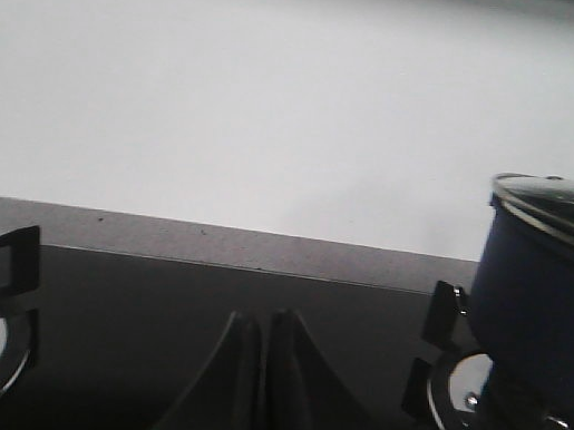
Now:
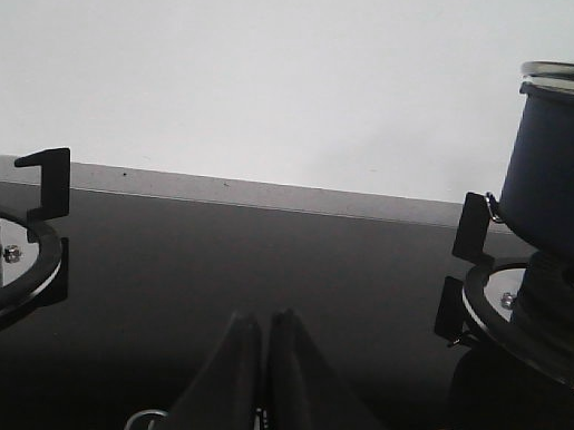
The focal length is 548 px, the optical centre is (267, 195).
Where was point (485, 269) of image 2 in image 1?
[452, 359]
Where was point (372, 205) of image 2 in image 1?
[349, 260]
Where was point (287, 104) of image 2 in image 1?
[267, 155]
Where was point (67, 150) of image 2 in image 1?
[37, 229]
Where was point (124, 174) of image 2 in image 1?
[100, 219]
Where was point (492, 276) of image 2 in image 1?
[459, 365]
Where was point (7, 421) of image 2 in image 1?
out of view
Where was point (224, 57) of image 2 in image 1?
[206, 108]
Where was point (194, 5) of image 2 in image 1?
[177, 56]
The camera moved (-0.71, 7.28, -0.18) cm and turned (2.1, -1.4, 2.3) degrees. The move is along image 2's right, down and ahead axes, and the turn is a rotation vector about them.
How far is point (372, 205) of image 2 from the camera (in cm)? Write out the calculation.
Same point in image 1: (349, 260)
Lens distortion: small
Corrected for the turn = (349, 260) rotated by (-2.1, 1.4, -2.3) degrees = (366, 277)
Shift in y = 277 - 205 = 72 px
Pixels from centre = 277 - 195 = 82 px
Depth = (focal length * move down - pixels from centre * move ahead) / shift = (548 * 7.28 - 82 * (-0.18)) / 72 = (3989.44 - (-14.76)) / 72 = 4004.2 / 72 = 55.6 cm
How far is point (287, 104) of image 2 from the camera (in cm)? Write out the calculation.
Same point in image 1: (267, 155)
Lens distortion: small
Corrected for the turn = (267, 155) rotated by (-2.1, 1.4, -2.3) degrees = (279, 175)
Shift in y = 175 - 104 = 71 px
Pixels from centre = 175 - 195 = -20 px
Depth = (focal length * move down - pixels from centre * move ahead) / shift = (548 * 7.28 - (-20) * (-0.18)) / 71 = (3989.44 - 3.6) / 71 = 3985.84 / 71 = 56.1 cm
